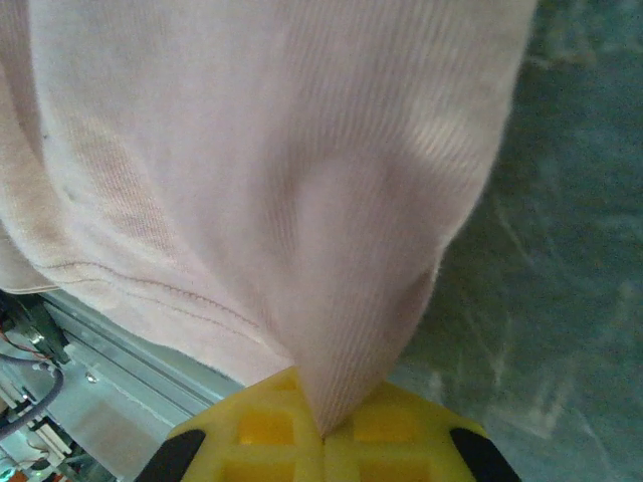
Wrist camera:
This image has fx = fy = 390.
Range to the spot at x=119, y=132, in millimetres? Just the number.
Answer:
90
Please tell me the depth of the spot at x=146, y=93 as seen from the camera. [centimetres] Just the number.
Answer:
8.0
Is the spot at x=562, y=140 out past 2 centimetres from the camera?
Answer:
Yes
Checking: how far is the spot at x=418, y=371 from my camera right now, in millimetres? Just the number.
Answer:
88
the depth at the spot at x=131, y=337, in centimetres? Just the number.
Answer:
19.6
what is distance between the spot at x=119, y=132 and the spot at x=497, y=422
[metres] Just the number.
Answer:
0.106
